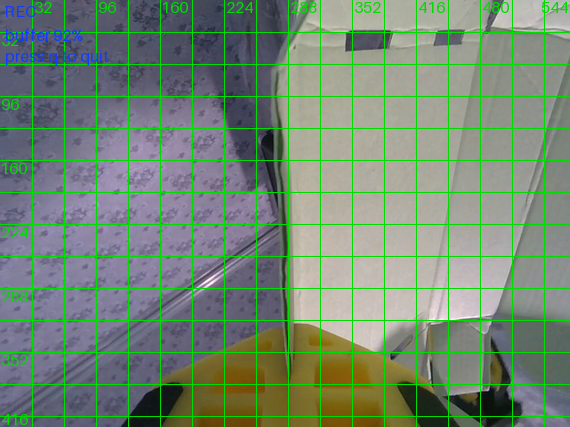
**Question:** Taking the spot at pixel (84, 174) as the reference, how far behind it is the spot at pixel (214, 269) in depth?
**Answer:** 366 mm

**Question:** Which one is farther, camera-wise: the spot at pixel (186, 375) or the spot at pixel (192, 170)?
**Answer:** the spot at pixel (192, 170)

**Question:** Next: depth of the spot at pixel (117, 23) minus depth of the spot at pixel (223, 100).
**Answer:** -172 mm

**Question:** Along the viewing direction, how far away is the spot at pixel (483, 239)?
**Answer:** 160 mm

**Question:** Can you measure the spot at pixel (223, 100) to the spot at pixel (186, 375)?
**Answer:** 612 mm

